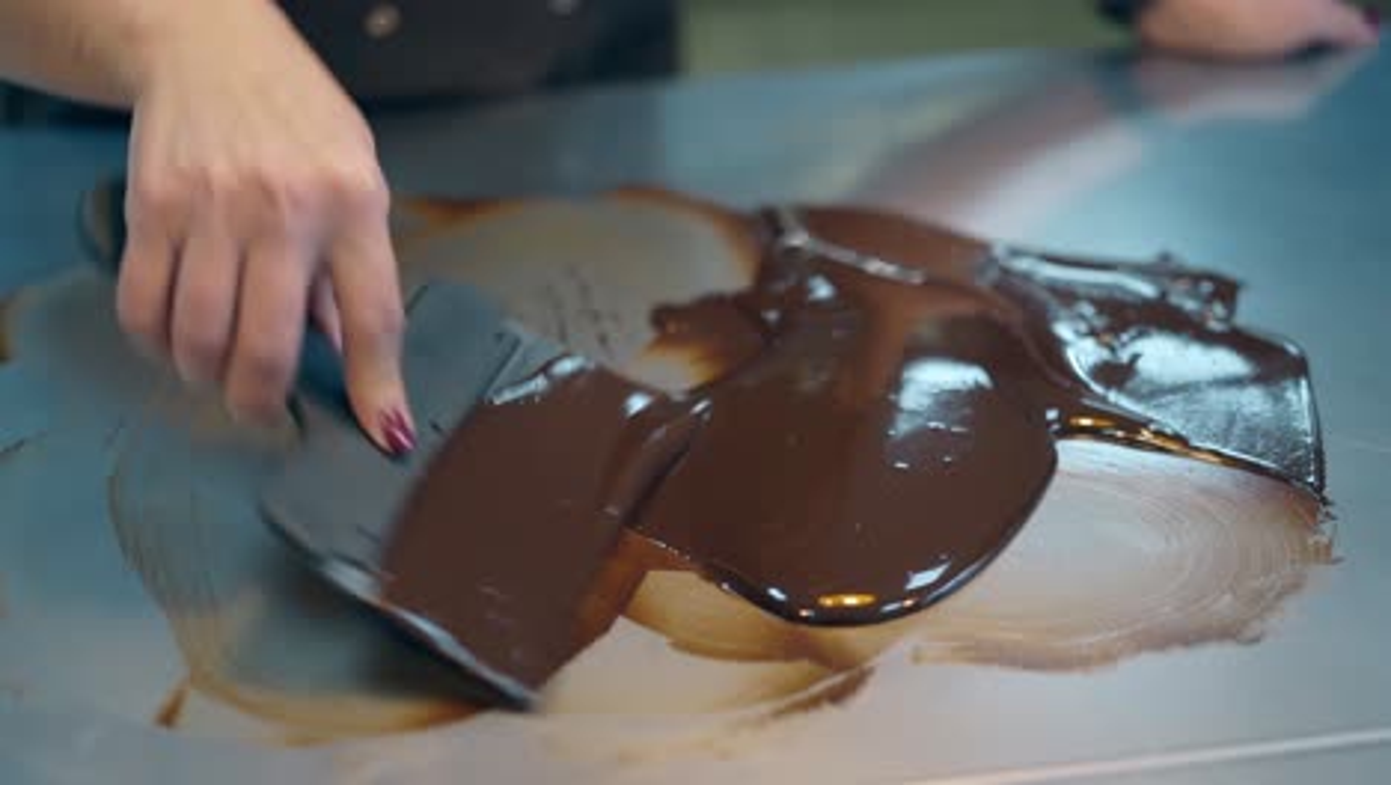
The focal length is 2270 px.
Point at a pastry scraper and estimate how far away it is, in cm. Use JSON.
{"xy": [378, 486], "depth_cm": 87.0}
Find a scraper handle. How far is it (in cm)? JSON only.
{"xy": [111, 254], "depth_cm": 106.6}
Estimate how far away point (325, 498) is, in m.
0.856
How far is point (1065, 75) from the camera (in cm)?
130.6
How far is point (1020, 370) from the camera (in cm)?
98.0
